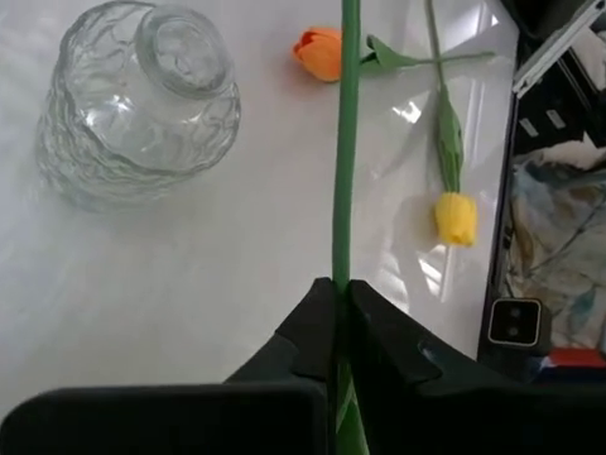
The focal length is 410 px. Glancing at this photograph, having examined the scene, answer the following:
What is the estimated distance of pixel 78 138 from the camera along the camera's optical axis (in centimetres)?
13.2

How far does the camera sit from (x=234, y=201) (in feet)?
0.815

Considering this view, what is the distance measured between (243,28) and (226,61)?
6.26 inches

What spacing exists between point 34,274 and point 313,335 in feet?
0.527

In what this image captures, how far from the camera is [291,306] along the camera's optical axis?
0.262m

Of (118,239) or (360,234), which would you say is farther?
(360,234)

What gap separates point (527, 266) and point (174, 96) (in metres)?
2.419

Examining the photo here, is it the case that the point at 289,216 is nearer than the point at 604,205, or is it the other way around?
the point at 289,216

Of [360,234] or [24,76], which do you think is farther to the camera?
[360,234]

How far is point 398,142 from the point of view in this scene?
0.356 m

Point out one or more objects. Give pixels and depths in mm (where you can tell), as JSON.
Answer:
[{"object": "orange tulip", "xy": [320, 51], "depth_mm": 274}, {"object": "clear cut-glass vase", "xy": [136, 103]}]

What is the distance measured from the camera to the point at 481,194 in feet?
1.409

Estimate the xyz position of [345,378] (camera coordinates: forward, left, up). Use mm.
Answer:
(95, -10, -35)

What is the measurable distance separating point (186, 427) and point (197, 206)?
0.674 ft

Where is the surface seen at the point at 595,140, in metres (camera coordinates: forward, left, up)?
(0.693, -0.500, 0.148)

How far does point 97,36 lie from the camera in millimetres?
126

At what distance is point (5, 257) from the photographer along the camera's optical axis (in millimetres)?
174

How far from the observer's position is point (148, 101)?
127 mm
